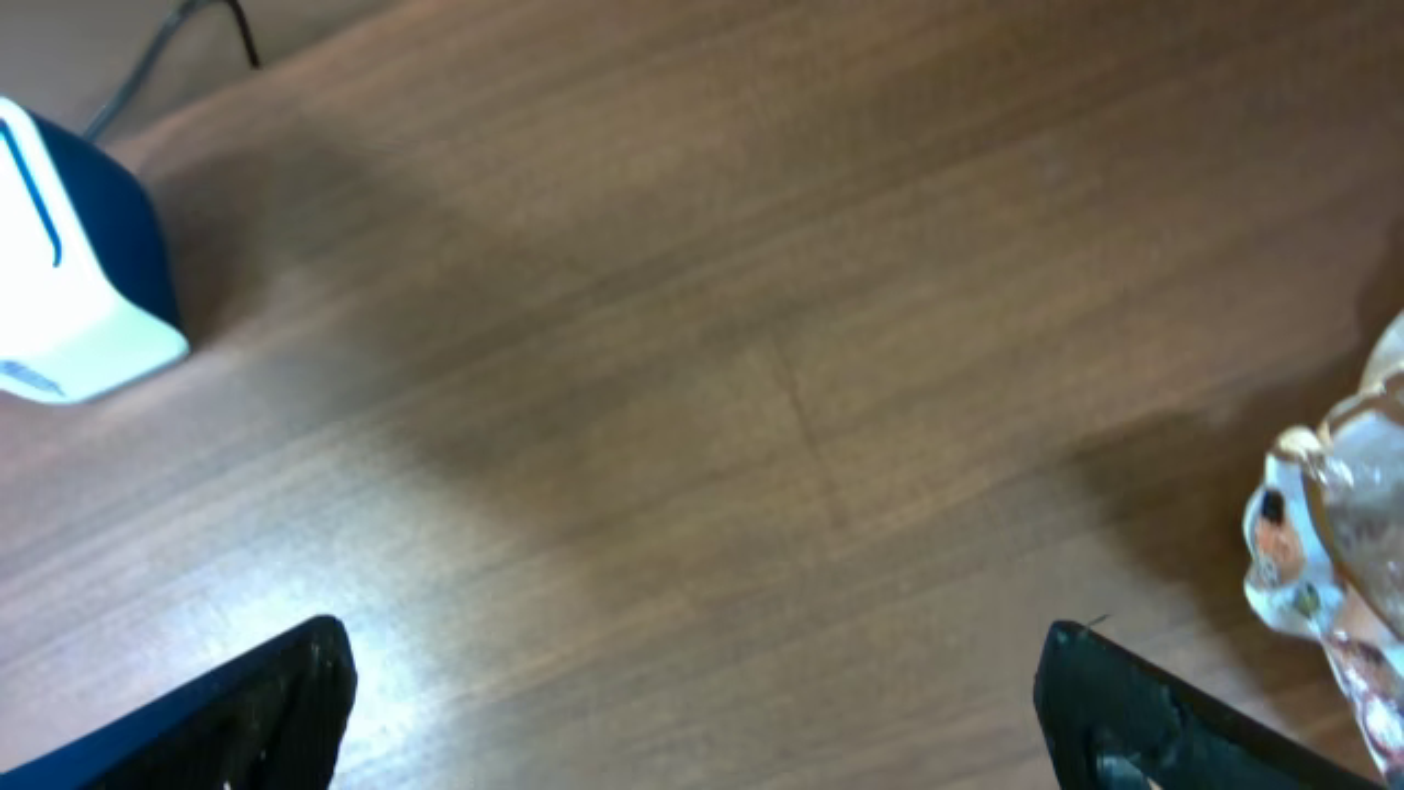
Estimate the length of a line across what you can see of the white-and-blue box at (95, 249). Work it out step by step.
Physical size ~ 12.8 cm
Opposite edges: (95, 145), (95, 396)
Apparent size = 396 - 145 = 251 px
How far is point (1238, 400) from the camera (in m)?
0.287
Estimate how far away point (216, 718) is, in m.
0.069
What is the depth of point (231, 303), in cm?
38.2
